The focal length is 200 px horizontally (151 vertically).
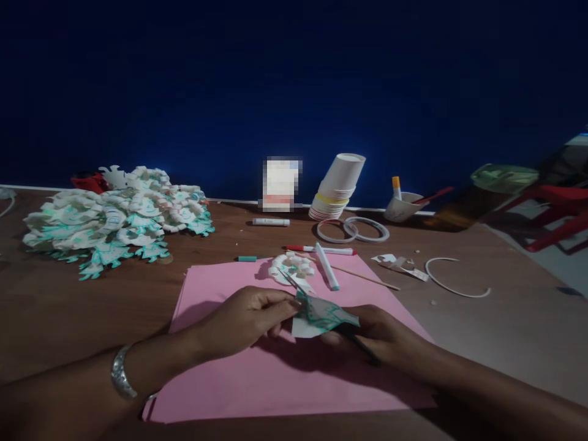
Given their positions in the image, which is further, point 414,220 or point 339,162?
point 414,220

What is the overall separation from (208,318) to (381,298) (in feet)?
0.861

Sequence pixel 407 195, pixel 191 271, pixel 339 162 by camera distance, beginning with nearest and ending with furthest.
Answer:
pixel 191 271 → pixel 339 162 → pixel 407 195

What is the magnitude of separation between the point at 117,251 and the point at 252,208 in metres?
0.301

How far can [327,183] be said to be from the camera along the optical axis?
41.5cm

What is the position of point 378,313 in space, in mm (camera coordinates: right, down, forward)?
(87, 133, 227)

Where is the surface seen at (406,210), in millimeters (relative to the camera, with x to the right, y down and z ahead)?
(247, -30, 495)

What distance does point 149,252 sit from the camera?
0.312 meters

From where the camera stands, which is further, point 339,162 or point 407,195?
point 407,195

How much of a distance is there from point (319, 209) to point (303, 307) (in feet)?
0.972

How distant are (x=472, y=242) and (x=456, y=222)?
0.061m

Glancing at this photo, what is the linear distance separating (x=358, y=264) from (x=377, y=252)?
0.207 ft

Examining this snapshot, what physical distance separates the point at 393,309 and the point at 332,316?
152mm

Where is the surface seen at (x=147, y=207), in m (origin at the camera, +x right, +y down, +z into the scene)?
(-0.274, -0.032, 0.324)

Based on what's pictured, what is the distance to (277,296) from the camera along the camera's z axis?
0.217 metres

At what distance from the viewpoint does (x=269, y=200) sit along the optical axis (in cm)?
47.8

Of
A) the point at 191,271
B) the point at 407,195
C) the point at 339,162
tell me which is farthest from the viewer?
the point at 407,195

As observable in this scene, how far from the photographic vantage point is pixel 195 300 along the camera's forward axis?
0.259 meters

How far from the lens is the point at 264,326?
18.2 centimetres

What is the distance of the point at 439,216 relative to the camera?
0.529 m

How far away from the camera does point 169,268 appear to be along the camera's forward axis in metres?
0.299

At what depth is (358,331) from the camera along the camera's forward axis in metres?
0.216

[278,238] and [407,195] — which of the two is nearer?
[278,238]
